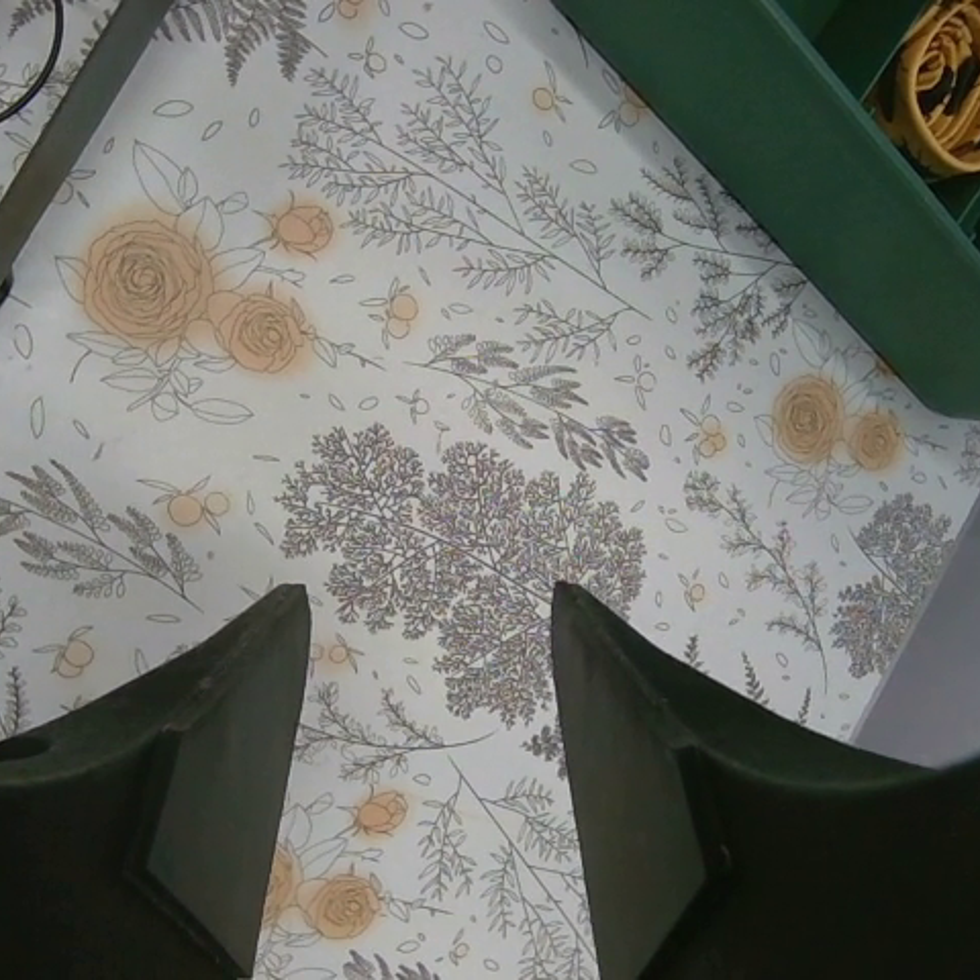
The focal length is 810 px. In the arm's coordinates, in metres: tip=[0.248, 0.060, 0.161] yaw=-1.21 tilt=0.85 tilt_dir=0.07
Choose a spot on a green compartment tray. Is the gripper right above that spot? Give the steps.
Green compartment tray: pixel (950, 274)
Spot straight below the gripper: (305, 525)
Error right in the picture ≈ 0.218 m
Error up in the picture ≈ 0.090 m
Picture right, in the arm's axes = (cos(yaw), sin(yaw)) = (cos(-1.21), sin(-1.21)) = (0.353, -0.936)
Picture up, in the arm's axes = (-sin(yaw), cos(yaw)) = (0.936, 0.353)
Move = error right × picture right + error up × picture up = 0.218 × (0.353, -0.936) + 0.090 × (0.936, 0.353) = (0.161, -0.172) m
Goal = tip + move = (0.248, 0.060) + (0.161, -0.172) = (0.409, -0.112) m
Distance to move = √(0.161² + (-0.172)²) = 0.236 m
Lined up (within 0.02 m)? 0.236 ≥ 0.02, so no
